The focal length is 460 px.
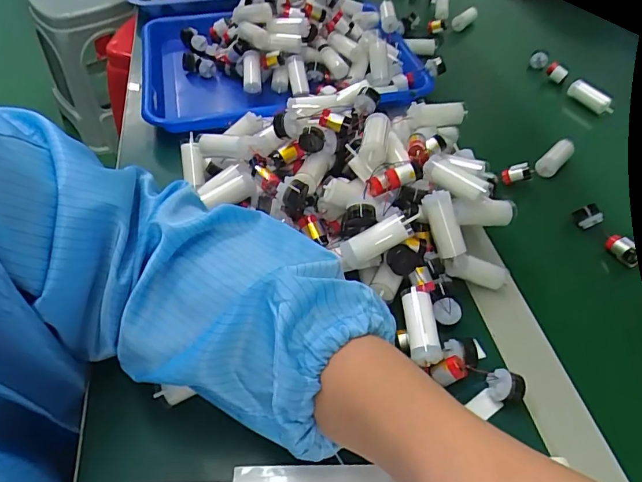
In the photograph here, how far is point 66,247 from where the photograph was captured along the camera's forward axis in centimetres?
23.5

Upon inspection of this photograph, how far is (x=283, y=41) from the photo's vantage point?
541 millimetres

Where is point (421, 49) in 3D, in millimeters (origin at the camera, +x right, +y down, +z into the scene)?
(143, -271, 653)

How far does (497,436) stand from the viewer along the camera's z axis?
186 mm

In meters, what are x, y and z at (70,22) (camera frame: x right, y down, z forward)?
(-0.835, -0.728, 1.527)

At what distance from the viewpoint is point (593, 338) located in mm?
414

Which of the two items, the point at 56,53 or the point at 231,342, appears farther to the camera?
the point at 56,53

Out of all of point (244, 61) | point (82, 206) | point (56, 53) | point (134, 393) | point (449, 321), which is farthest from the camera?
point (56, 53)

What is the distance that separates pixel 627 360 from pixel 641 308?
47 mm

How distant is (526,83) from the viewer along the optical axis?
67.3 centimetres

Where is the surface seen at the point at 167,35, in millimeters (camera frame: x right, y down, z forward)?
(-216, -290, 646)

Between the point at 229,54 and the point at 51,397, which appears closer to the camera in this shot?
the point at 51,397

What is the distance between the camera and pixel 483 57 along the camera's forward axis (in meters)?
0.871

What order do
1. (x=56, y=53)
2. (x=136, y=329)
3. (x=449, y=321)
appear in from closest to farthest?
(x=136, y=329), (x=449, y=321), (x=56, y=53)

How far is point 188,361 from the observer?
241 mm

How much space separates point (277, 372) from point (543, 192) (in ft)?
1.338

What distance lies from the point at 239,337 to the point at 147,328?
0.062 m

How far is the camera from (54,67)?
1726mm

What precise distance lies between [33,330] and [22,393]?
0.034 metres

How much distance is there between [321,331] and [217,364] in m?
0.063

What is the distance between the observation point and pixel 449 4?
77.4 cm

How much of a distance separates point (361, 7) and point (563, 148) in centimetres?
34.2

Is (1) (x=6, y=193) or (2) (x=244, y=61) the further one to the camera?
(2) (x=244, y=61)
